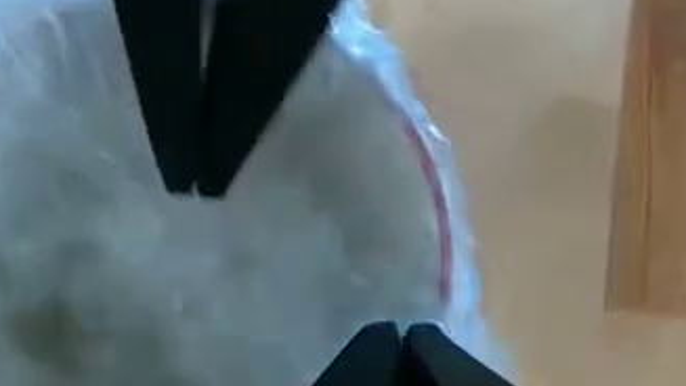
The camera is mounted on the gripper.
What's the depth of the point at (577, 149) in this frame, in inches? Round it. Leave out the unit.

9

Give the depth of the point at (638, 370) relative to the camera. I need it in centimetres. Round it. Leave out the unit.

22

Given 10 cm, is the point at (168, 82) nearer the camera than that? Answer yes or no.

yes

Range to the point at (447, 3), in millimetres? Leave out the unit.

216

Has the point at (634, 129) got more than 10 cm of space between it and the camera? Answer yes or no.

yes

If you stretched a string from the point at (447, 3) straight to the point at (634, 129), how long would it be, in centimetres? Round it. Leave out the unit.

8

